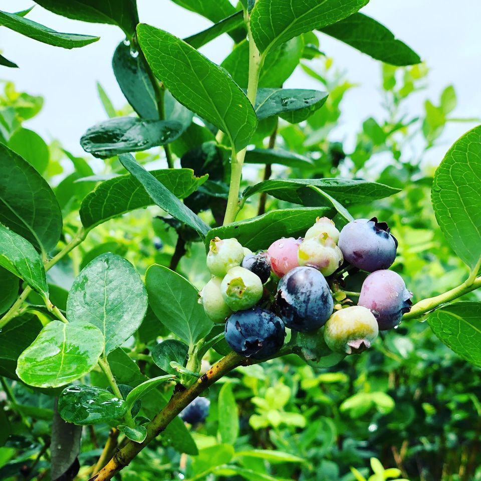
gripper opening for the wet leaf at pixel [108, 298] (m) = 0.02
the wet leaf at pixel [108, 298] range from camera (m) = 0.19
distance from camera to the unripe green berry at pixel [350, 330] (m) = 0.16
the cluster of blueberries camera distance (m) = 0.16
